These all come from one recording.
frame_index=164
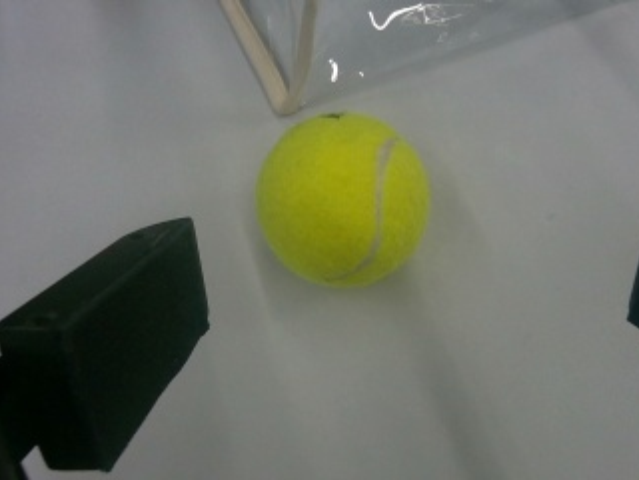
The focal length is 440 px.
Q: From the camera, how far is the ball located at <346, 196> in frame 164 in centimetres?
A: Approx. 14.0 centimeters
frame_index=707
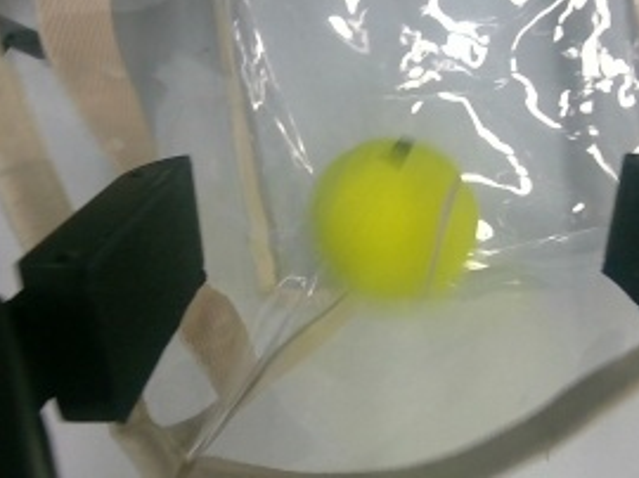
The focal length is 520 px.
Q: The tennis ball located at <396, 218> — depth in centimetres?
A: Approx. 27.7 centimeters
